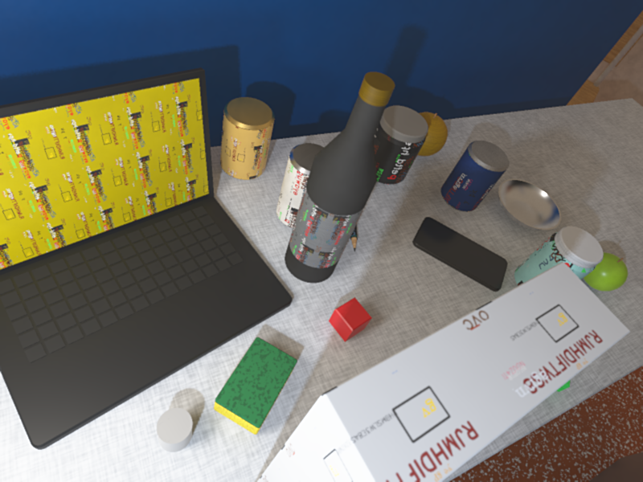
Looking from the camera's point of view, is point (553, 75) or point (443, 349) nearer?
point (443, 349)

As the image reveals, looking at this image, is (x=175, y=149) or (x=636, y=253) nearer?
(x=175, y=149)

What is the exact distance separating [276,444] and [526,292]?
334 mm

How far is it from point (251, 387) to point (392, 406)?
30.3 cm

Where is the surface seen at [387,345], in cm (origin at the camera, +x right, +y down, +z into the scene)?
(8.8, 14.1, 58.0)

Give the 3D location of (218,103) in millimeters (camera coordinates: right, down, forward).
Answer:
(-204, -272, 850)

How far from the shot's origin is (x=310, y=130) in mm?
1023

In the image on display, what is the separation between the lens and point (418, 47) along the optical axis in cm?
96.0

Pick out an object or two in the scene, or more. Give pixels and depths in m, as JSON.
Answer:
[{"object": "can", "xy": [474, 175], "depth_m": 0.715}, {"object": "jar", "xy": [564, 250], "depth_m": 0.614}, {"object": "sponge", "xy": [255, 385], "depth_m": 0.473}, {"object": "phone", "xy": [460, 254], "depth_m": 0.705}]

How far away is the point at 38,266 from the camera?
1.701ft

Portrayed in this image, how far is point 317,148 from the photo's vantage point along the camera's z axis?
602 millimetres

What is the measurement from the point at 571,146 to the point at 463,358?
38.70 inches

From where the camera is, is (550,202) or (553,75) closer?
(550,202)

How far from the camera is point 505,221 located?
0.795m

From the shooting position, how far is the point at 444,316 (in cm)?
63.1

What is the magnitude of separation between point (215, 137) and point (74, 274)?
47.7cm

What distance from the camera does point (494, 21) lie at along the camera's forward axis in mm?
995

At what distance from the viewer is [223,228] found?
0.617m
